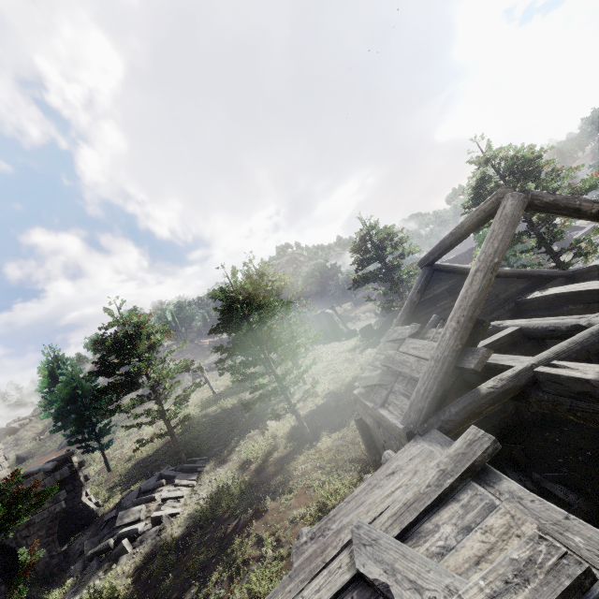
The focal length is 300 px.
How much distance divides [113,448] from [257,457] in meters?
21.3

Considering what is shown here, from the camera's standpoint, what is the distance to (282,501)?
37.0ft

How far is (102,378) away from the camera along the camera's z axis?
79312 millimetres

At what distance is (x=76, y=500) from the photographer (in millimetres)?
17469

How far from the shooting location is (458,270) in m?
10.7

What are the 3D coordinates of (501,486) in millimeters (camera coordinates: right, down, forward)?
(2214, 2049, 3287)

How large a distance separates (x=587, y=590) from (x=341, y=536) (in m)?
2.77

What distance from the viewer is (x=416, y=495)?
12.3 feet

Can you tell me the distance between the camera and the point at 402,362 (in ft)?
23.5

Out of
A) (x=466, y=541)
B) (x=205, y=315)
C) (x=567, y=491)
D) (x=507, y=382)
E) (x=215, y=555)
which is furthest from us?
(x=205, y=315)

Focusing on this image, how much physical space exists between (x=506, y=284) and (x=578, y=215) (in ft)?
16.4

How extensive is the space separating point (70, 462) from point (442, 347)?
2205 cm

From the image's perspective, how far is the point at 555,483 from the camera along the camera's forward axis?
25.7ft

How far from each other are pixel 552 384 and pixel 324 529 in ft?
14.3

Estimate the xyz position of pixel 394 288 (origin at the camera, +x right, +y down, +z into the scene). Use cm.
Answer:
(741, -84, 2336)

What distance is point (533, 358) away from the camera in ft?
18.1

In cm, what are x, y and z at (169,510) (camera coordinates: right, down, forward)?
(-609, 992, 1408)

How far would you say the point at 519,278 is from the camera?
10.8m

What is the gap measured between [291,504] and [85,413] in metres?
20.2

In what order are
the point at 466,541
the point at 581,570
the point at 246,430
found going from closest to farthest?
the point at 581,570, the point at 466,541, the point at 246,430

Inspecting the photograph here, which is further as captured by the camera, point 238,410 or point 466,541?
point 238,410

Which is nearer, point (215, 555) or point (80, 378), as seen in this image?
point (215, 555)

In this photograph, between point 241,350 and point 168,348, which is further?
point 168,348
